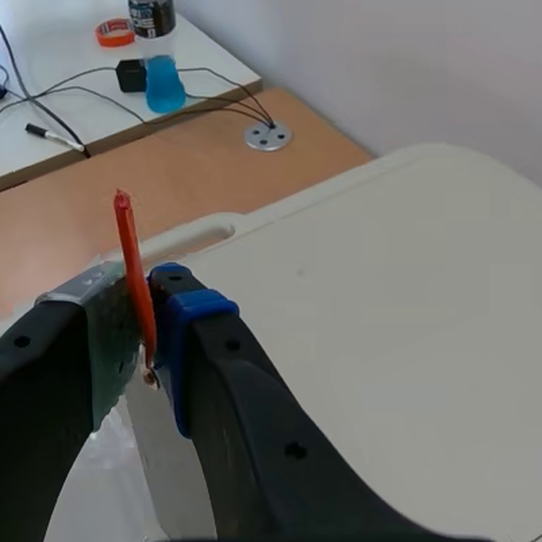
The longest visible dimension of the blue solution near 166,97 is 9.2cm.
To grasp the blue solution near 166,97, the gripper must open about 5.8cm.
Measured from the camera, the blue solution near 166,97 is 90.8cm away.
